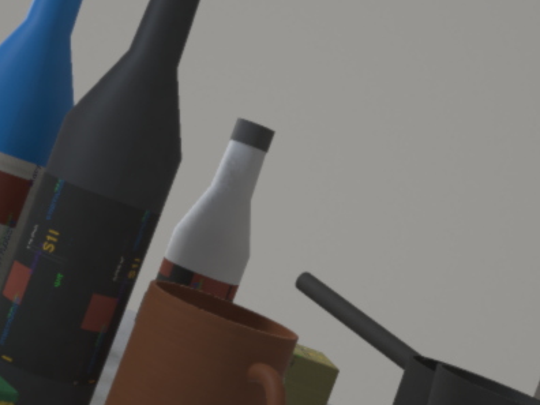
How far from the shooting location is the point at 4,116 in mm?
591

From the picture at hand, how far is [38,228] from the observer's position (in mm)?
549

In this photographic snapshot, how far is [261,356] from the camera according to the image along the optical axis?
1.680 ft

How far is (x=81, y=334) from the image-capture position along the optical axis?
1.799 ft

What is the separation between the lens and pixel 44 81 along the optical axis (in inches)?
23.75

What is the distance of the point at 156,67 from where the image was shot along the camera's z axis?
1.845 ft

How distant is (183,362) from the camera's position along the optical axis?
19.84 inches

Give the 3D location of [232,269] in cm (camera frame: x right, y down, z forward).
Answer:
(-2.7, 4.8, 69.0)

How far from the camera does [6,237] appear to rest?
1.983ft

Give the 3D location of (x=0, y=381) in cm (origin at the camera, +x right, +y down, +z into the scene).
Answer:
(-14.9, 9.9, 52.2)

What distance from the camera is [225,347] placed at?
0.504m

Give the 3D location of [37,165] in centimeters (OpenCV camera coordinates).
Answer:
(-15.0, -2.4, 60.7)
